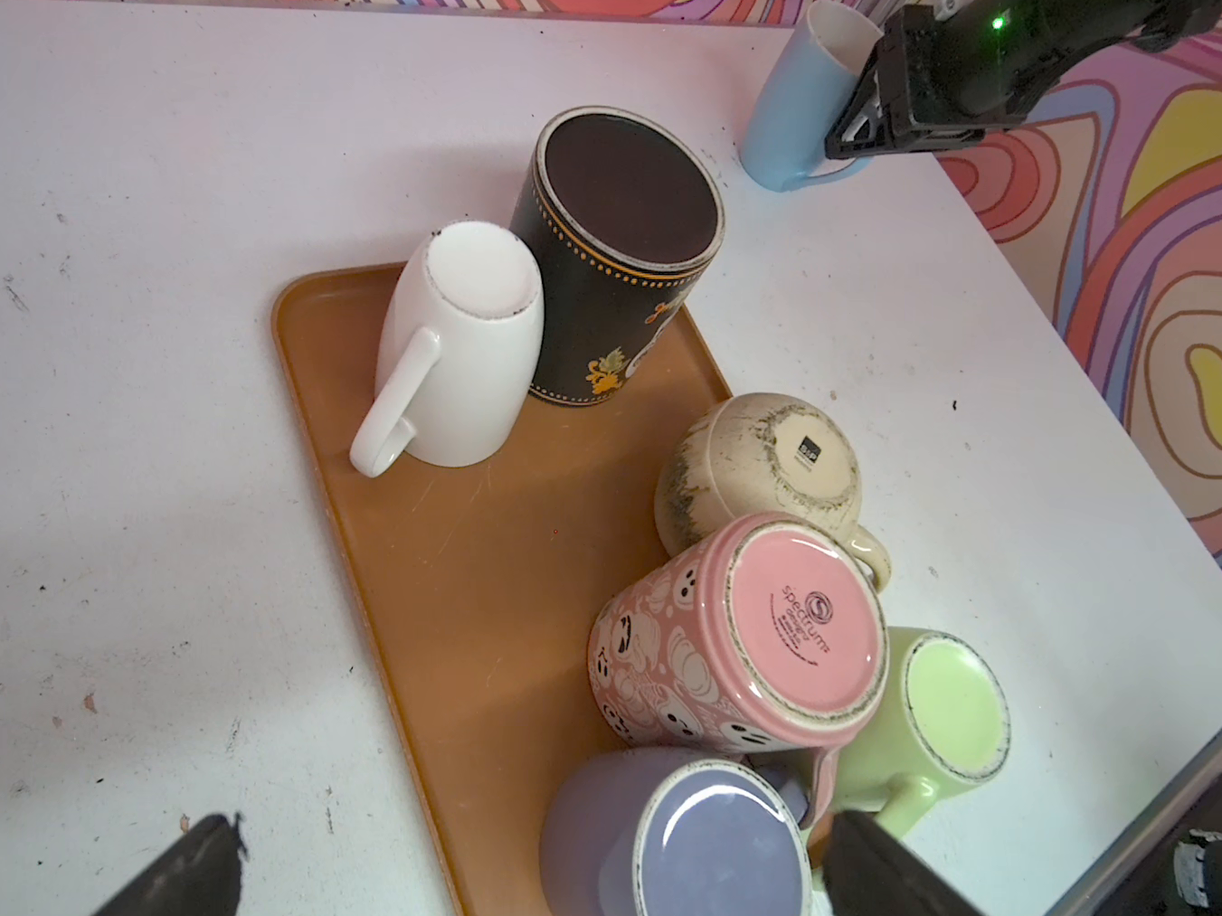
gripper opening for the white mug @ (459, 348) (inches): 2.8
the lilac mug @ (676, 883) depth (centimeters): 21.4
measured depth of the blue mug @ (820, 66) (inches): 17.1
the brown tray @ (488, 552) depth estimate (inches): 12.9
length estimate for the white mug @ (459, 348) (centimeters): 11.6
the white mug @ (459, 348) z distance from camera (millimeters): 263
